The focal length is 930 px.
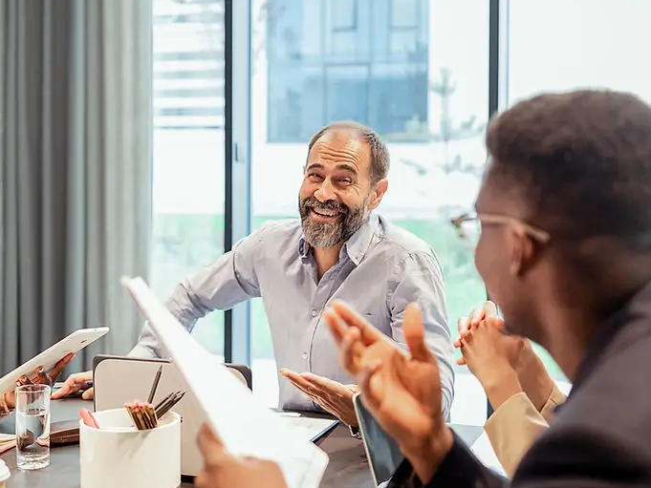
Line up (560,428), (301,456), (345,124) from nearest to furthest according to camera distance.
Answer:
(560,428) < (301,456) < (345,124)

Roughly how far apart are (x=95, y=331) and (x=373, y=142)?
43.4 inches

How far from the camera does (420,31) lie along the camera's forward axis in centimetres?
368

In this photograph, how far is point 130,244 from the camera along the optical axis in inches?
154

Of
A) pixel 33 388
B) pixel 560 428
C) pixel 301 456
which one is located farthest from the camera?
pixel 33 388

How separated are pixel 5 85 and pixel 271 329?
1.96 metres

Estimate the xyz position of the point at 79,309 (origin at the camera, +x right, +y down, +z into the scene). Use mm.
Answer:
(-1045, 280, 3939)

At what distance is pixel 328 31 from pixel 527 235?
3.01 m

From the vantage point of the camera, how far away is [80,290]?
12.9ft

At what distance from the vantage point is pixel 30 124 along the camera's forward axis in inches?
157

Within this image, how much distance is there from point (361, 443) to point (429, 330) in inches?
19.9

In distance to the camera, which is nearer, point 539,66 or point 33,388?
point 33,388

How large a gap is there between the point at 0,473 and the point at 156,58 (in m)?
2.77

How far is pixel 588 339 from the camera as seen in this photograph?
0.94 meters

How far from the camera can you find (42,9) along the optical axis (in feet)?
12.9

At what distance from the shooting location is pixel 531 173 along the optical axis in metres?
0.90

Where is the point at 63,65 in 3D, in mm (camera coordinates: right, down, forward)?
(-1122, -766, 3941)

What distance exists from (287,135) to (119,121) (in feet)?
2.32

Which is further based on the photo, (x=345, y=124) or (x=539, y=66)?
(x=539, y=66)

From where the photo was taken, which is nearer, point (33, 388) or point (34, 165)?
point (33, 388)

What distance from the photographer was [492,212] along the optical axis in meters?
0.97

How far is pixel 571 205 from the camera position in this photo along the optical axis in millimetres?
884

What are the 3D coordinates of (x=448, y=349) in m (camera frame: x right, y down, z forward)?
(0.31, 0.27, 2.36)
